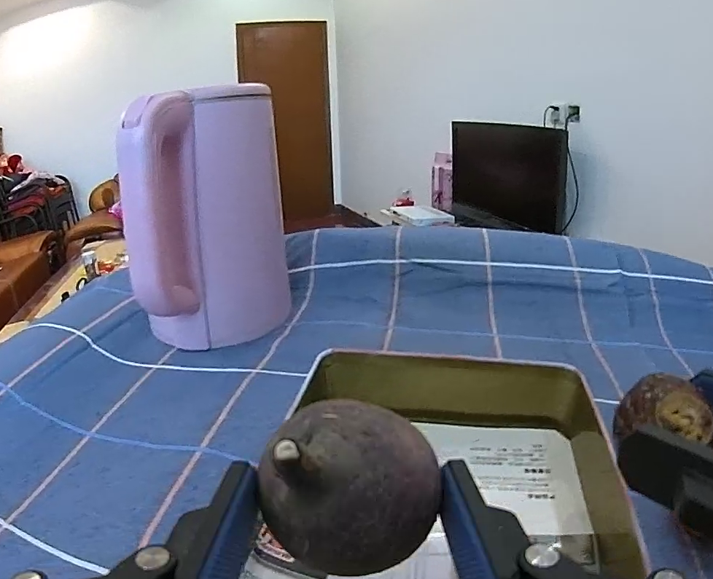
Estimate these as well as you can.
- Is it the case that point (641, 199) lies farther from the camera than the dark fruit near (349, 487)? (Y/N)
- Y
- What's the distance to the paper-lined tin near (579, 394) from the camera position, in centimeters?
- The depth is 21 cm.
- Who's closer to the camera, point (141, 416) or point (429, 49)?
- That's point (141, 416).
